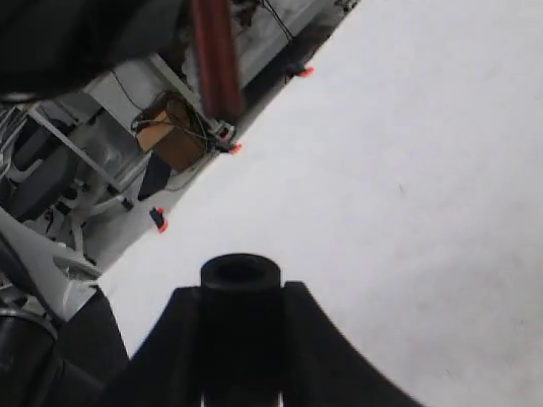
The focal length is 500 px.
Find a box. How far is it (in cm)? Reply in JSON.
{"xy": [181, 149], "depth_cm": 249.2}
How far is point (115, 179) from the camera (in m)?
2.940
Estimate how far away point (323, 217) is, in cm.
51.6
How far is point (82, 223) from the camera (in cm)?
289.6
